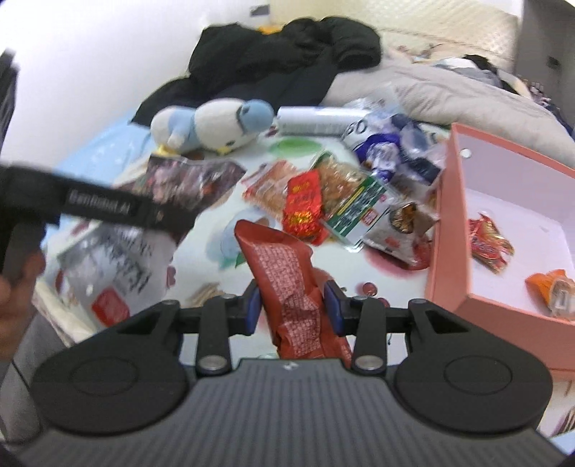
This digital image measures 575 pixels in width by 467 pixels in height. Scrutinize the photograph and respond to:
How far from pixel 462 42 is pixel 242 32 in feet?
5.102

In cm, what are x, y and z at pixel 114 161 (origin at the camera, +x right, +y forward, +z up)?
(-45.0, 55.3, 15.4)

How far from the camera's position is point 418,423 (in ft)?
0.116

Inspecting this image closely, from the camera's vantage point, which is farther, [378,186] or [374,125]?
[374,125]

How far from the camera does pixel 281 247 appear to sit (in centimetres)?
13.0

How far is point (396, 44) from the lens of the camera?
55.11 inches

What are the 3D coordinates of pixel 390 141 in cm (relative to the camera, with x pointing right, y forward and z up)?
(15.4, 38.4, 12.7)

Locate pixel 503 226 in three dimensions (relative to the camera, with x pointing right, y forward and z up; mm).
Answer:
(349, 338, -7)

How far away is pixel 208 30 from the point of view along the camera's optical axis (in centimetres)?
62.6

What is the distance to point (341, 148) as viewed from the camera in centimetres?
51.2

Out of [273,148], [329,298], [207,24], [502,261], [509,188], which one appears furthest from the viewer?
[207,24]

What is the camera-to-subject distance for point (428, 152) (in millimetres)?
371

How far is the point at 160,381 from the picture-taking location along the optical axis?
0.046 metres

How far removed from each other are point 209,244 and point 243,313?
27.4 centimetres

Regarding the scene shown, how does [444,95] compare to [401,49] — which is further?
[401,49]

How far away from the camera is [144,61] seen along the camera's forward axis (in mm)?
1173

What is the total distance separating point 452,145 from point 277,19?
1.872 meters

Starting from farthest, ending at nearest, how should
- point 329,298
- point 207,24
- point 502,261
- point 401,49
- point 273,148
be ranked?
point 207,24, point 401,49, point 273,148, point 502,261, point 329,298

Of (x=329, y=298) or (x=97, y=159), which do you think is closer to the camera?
(x=329, y=298)

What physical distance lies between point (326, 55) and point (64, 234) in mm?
789

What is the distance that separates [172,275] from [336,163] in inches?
11.02

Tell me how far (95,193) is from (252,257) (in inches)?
3.35

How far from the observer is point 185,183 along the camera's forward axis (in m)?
0.188
